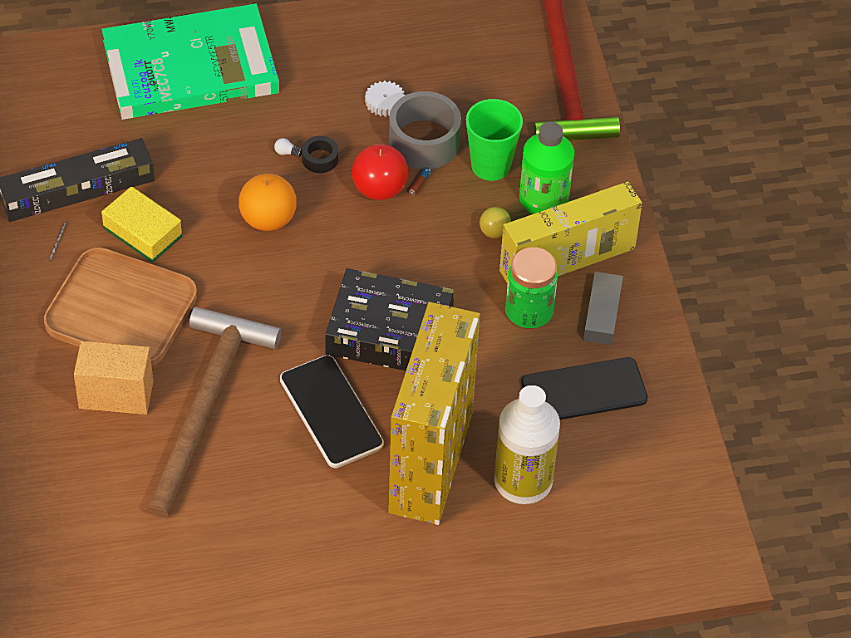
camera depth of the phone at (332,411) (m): 3.0
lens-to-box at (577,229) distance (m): 3.0
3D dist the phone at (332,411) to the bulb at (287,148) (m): 0.4
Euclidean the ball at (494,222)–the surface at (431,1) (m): 0.4
